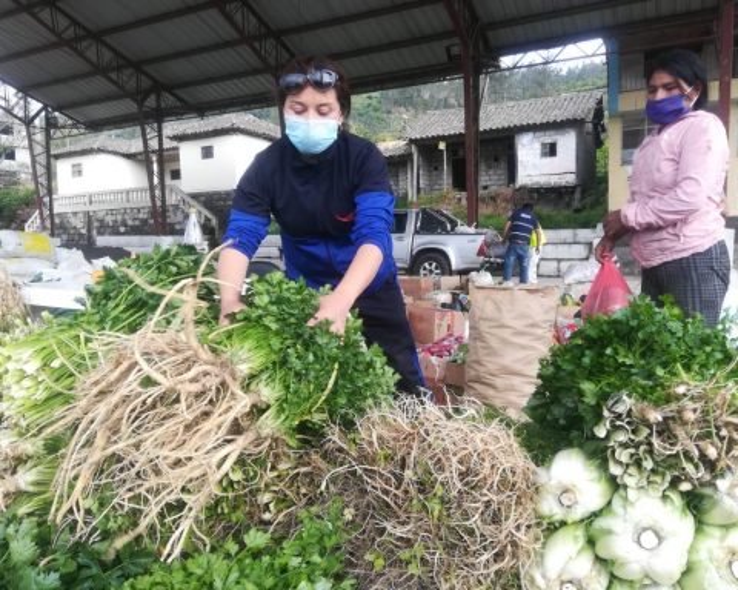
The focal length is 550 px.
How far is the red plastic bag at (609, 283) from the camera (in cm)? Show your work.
Edge pixels: (610, 256), (583, 319)
Actual span ≈ 28.7 cm
Span in pixels = √((610 - 583)² + (319 - 256)²) = 69 px
Depth = focal length × actual span / span in pixels = 550 × 28.7 / 69 = 228.8 cm
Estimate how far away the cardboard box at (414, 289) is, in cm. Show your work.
Edge pixels: (400, 287), (434, 288)
Actual span ≈ 35.4 cm
Span in pixels = √((434 - 400)² + (288 - 287)²) = 34 px
Depth = focal length × actual span / span in pixels = 550 × 35.4 / 34 = 572.6 cm
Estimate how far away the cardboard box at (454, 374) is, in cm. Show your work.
Edge pixels: (454, 361), (454, 386)
Actual span ≈ 14.6 cm
Span in pixels = 386 - 361 = 25 px
Depth = focal length × actual span / span in pixels = 550 × 14.6 / 25 = 321.2 cm
